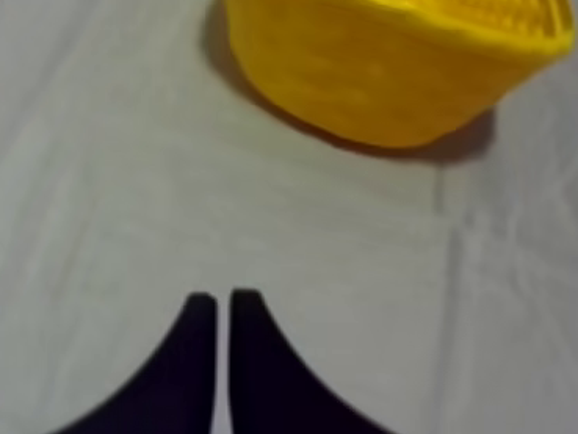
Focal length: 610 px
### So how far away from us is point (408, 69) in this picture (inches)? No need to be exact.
10

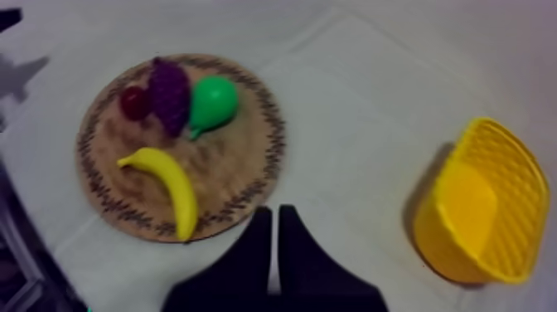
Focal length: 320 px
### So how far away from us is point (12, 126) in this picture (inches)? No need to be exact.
15

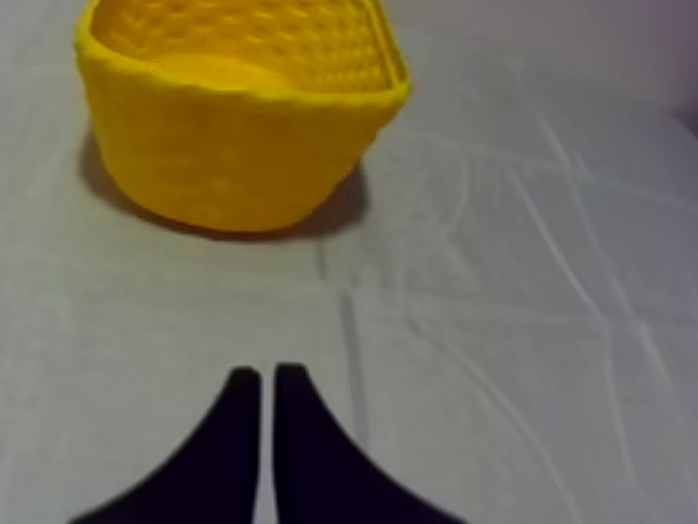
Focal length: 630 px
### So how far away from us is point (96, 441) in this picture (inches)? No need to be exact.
10

